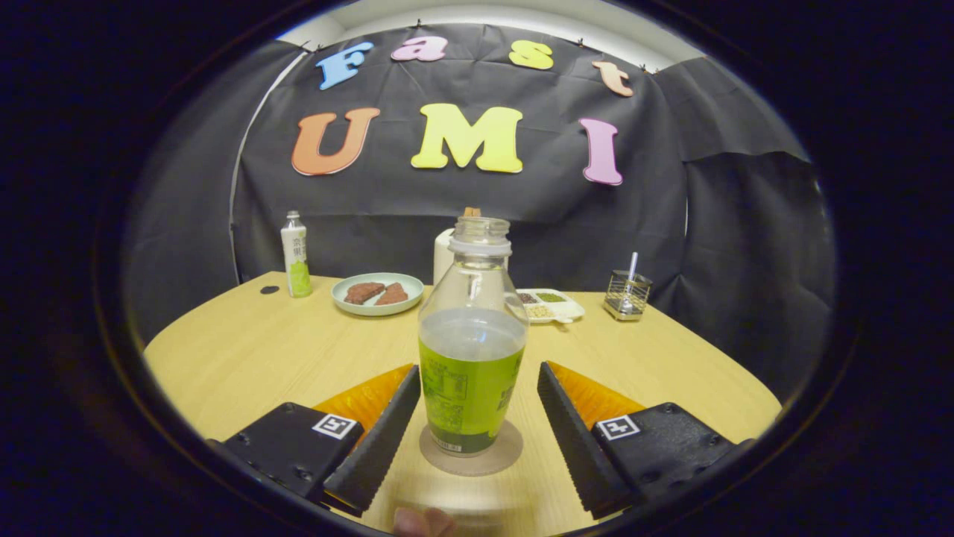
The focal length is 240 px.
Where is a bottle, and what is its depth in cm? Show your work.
Pixel: (472, 318)
Opposite edges: (419, 336), (526, 336)
Apparent size = 526 − 419 = 107 px
Real size ≈ 5.6 cm
Depth = focal length × real size / apparent size = 240 × 5.6 / 107 = 12.6 cm
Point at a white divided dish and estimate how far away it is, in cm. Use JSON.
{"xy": [568, 310], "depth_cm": 48.2}
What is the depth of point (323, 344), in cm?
28.3
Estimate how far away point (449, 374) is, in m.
0.11
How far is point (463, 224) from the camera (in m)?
0.12
